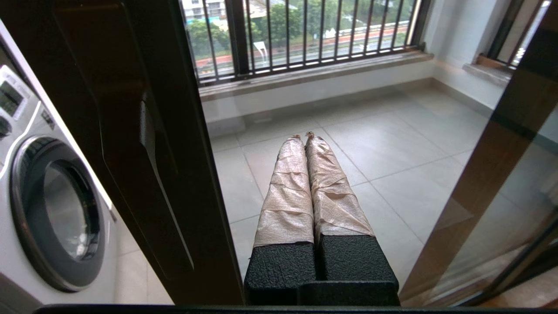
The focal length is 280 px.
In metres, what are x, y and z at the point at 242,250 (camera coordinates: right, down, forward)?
(-0.171, 0.405, 1.295)

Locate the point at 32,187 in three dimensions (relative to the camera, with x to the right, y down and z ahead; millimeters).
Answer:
(-629, 61, 706)

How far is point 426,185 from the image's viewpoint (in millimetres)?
1603

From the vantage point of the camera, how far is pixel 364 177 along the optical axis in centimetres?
166.1

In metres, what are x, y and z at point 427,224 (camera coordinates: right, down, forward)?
(0.738, 0.307, 1.402)

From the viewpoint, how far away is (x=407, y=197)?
1.541m

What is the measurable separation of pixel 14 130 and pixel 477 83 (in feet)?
8.968

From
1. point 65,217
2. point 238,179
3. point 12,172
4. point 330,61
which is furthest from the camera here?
point 330,61

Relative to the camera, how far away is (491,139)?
0.538 meters

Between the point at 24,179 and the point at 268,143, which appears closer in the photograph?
the point at 24,179

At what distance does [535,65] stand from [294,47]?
1764 millimetres

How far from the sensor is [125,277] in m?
1.174

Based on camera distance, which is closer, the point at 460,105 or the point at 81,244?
the point at 81,244

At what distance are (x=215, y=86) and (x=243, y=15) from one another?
499 millimetres

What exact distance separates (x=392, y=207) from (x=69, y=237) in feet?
4.622

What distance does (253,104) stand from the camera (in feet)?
6.739

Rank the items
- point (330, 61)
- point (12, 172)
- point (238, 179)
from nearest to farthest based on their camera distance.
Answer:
point (12, 172)
point (238, 179)
point (330, 61)

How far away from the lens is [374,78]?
89.76 inches

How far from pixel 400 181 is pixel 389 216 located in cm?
28.4

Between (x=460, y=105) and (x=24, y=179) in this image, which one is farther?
(x=460, y=105)

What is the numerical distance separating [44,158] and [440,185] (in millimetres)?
1787

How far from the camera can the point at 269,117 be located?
207.0 centimetres

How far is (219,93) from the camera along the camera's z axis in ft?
6.341
